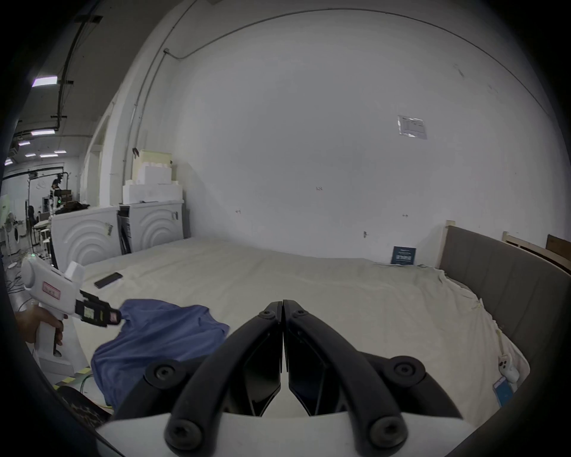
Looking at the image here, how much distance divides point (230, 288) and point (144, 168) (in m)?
1.229

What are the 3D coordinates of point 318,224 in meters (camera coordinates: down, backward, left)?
(-0.033, -1.153, -0.225)

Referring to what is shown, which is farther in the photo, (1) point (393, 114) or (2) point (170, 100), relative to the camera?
(2) point (170, 100)

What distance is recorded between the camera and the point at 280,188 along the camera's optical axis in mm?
1203

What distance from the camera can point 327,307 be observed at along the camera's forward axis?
556 millimetres

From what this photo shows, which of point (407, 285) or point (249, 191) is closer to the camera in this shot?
point (407, 285)

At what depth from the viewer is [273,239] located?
128.0 cm

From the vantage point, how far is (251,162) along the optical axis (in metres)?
1.247

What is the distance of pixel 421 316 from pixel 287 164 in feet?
3.848

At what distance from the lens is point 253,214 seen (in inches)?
51.44

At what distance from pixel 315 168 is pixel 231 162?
2.337ft

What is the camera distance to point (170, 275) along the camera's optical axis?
0.672 m

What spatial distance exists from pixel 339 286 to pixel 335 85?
1358 millimetres

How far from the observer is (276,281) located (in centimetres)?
74.4

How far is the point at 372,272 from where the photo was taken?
84.6cm

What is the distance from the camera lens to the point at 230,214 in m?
1.380

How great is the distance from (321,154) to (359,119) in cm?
38.6

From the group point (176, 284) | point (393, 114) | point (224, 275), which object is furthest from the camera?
point (393, 114)

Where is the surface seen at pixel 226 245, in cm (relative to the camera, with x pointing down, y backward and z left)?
(12.4, -125.5, 46.3)

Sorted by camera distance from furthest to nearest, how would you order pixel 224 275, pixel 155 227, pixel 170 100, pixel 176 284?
pixel 170 100
pixel 155 227
pixel 224 275
pixel 176 284

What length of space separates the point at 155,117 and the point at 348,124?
2.384 m

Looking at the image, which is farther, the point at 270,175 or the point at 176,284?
the point at 270,175

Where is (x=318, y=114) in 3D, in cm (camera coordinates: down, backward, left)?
(-82.1, -101.8, -23.5)
